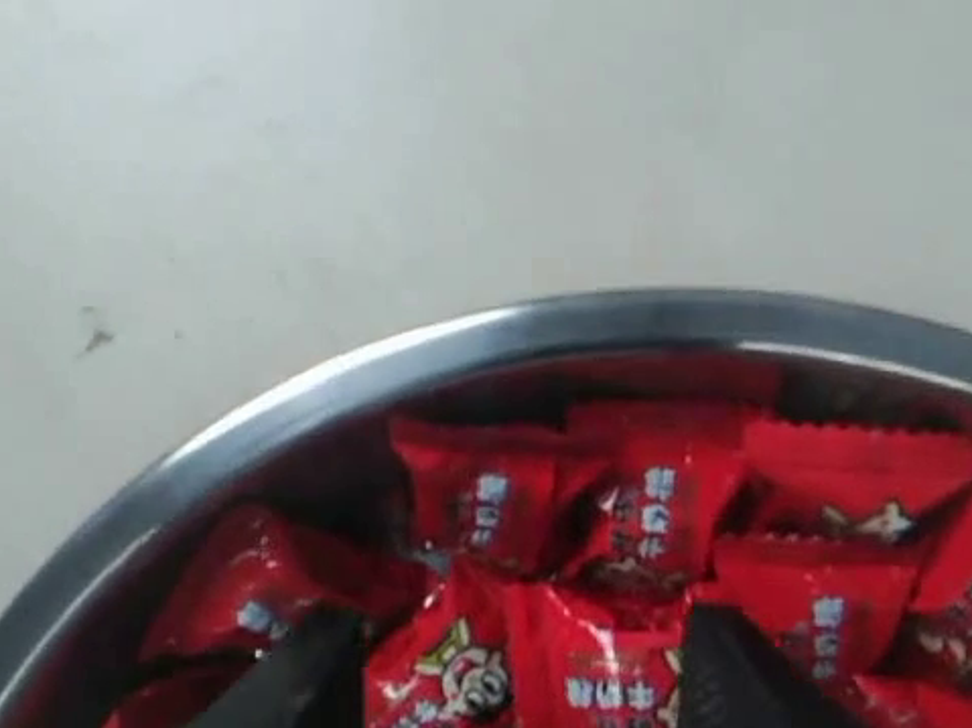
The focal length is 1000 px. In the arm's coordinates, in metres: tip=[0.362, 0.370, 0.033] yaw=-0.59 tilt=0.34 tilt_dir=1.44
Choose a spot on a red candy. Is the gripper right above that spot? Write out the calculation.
Red candy: pixel (597, 676)
Going straight down, the gripper lands at: (551, 617)
Gap right in the picture: about 0.007 m
Gap up in the picture: about -0.007 m
Picture right, in the arm's axes = (cos(yaw), sin(yaw)) = (cos(-0.59), sin(-0.59)) = (0.831, -0.556)
Picture up, in the arm's axes = (-sin(yaw), cos(yaw)) = (0.556, 0.831)
Move = gap right * picture right + gap up * picture up = 0.007 * (0.831, -0.556) + (-0.007) * (0.556, 0.831) = (0.002, -0.010) m
New position = tip + move = (0.362, 0.370) + (0.002, -0.010) = (0.364, 0.360) m
Distance to move = sqrt(0.002^2 + (-0.010)^2) = 0.010 m
Lined up (within 0.02 m)? 0.010 < 0.02, so yes
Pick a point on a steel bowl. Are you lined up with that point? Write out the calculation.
Steel bowl: pixel (303, 447)
Going straight down, the gripper lands at: (551, 617)
Gap right in the picture: about -0.033 m
Gap up in the picture: about 0.026 m
Picture right, in the arm's axes = (cos(yaw), sin(yaw)) = (cos(-0.59), sin(-0.59)) = (0.831, -0.556)
Picture up, in the arm's axes = (-sin(yaw), cos(yaw)) = (0.556, 0.831)
Move = gap right * picture right + gap up * picture up = -0.033 * (0.831, -0.556) + 0.026 * (0.556, 0.831) = (-0.013, 0.040) m
New position = tip + move = (0.362, 0.370) + (-0.013, 0.040) = (0.349, 0.410) m
Distance to move = sqrt((-0.013)^2 + 0.040^2) = 0.042 m
Lined up (within 0.02 m)? 0.042 >= 0.02, so no
